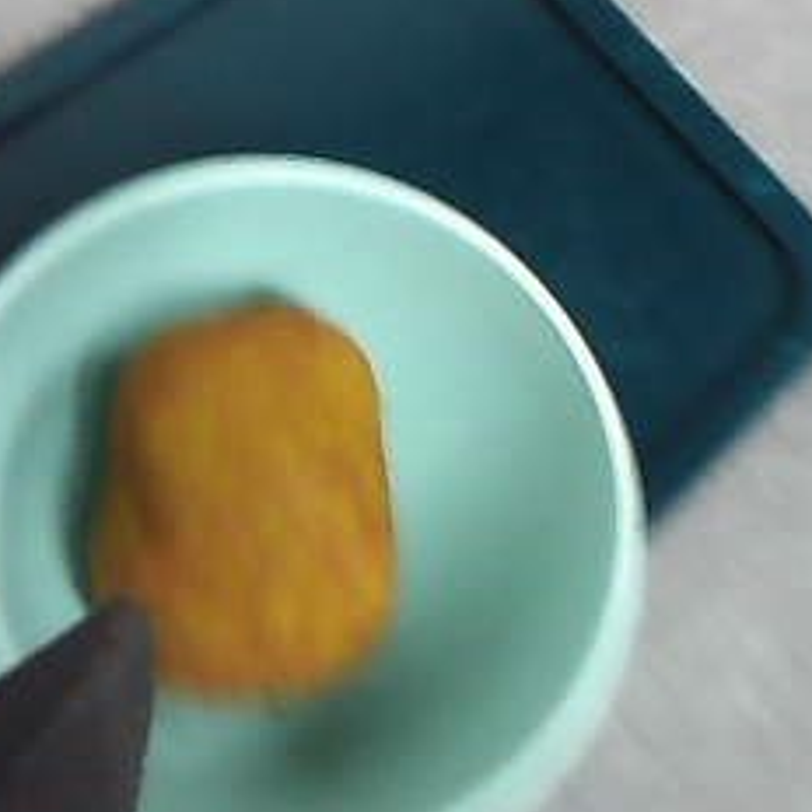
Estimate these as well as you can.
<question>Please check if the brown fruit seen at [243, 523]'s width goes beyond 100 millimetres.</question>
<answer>no</answer>
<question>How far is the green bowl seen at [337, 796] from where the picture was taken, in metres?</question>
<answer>0.273 metres</answer>
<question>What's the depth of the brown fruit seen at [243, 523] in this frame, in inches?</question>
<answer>11.0 inches</answer>
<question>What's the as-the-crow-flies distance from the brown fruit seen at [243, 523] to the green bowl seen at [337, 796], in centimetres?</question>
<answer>4.9 centimetres</answer>
